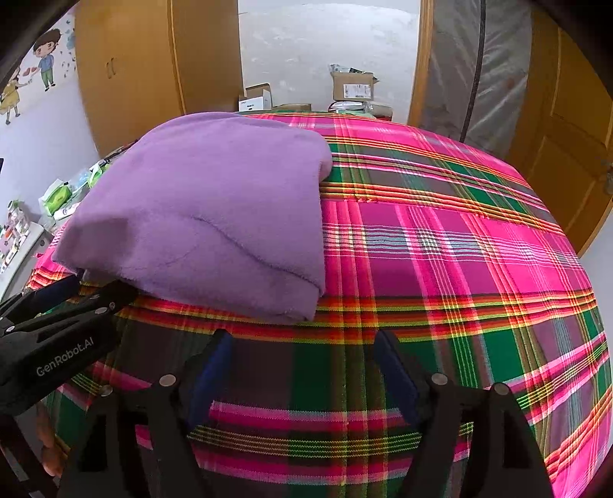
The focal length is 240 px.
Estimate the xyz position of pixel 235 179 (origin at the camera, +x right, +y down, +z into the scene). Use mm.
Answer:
(-48, -62, 151)

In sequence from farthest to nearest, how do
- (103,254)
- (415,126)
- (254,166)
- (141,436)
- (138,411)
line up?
1. (415,126)
2. (254,166)
3. (103,254)
4. (141,436)
5. (138,411)

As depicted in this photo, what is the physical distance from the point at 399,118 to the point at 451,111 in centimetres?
49.6

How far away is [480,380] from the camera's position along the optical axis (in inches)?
4.02

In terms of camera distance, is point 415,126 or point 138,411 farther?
point 415,126

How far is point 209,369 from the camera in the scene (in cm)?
8.0

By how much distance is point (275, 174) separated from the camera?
162mm

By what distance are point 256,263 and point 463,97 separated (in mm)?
1734

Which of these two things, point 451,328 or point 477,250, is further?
point 477,250

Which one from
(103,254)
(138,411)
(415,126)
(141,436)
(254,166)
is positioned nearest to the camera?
(138,411)

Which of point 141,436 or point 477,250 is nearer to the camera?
point 141,436

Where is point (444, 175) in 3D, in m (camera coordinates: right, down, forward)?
(0.187, -0.123, 0.255)

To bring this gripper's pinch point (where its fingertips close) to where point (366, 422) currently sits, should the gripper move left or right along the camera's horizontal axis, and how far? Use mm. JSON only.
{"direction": "right", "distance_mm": 30}

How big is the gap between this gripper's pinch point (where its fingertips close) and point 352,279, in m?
0.05

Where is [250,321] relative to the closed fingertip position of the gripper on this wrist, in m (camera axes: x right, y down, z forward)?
(-0.032, -0.006, 0.003)

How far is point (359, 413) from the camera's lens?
99 millimetres

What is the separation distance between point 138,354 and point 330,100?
137.6 cm

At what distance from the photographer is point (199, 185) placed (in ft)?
0.47

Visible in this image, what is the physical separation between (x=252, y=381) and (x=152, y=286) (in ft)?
0.26

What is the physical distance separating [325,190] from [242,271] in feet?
0.43

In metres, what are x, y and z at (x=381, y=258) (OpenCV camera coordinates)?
(0.056, -0.007, 0.162)

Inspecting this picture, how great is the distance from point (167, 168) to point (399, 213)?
202mm

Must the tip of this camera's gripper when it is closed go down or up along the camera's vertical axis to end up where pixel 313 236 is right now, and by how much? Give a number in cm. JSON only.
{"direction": "up", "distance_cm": 5.5}

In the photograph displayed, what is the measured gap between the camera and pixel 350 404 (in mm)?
102

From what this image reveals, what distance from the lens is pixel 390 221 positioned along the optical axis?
18.9 centimetres

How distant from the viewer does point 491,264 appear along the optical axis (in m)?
0.16

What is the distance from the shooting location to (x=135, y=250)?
0.386 feet
